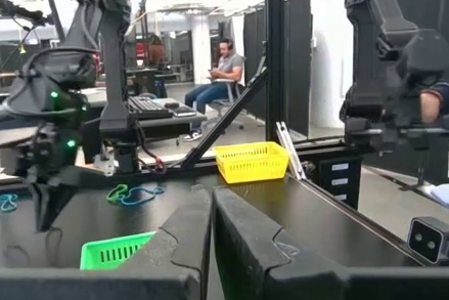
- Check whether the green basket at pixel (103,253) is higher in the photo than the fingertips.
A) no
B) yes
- A
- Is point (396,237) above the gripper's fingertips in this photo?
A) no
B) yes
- A
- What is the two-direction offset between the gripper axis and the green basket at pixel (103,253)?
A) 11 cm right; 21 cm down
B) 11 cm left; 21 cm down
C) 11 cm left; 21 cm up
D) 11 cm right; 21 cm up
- B
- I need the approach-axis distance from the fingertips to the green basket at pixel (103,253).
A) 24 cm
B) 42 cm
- A
